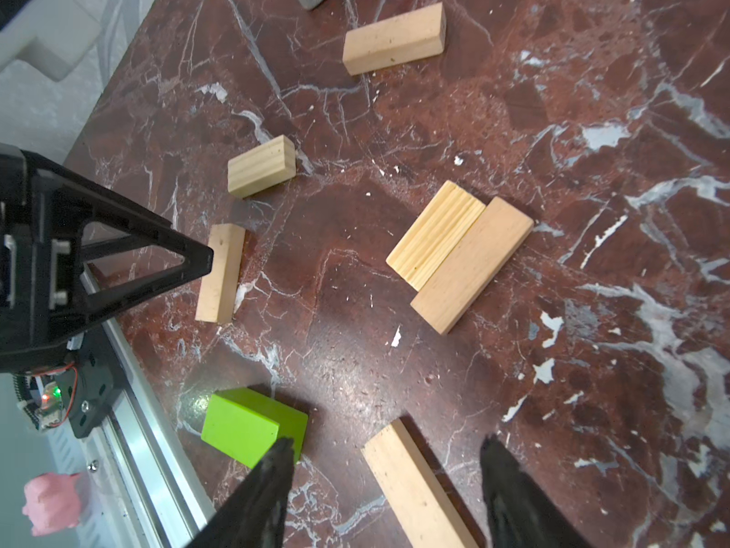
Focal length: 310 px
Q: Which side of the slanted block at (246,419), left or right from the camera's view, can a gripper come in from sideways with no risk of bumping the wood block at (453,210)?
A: left
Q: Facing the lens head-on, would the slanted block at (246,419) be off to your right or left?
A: right
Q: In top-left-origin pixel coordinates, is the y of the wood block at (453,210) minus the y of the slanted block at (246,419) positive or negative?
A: negative
